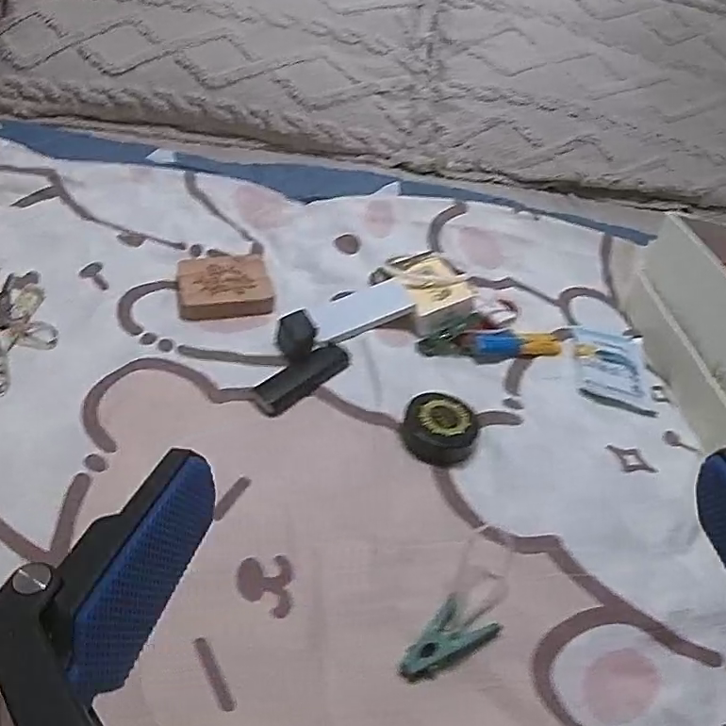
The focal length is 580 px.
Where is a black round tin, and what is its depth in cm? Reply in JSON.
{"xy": [443, 424], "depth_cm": 35.4}
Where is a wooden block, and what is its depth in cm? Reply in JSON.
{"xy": [226, 286], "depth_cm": 42.7}
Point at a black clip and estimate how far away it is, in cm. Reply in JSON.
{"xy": [303, 375], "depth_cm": 37.9}
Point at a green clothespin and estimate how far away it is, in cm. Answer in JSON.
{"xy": [446, 635], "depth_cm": 24.4}
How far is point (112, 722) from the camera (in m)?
0.162
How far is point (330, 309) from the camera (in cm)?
44.4
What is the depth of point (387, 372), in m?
0.402
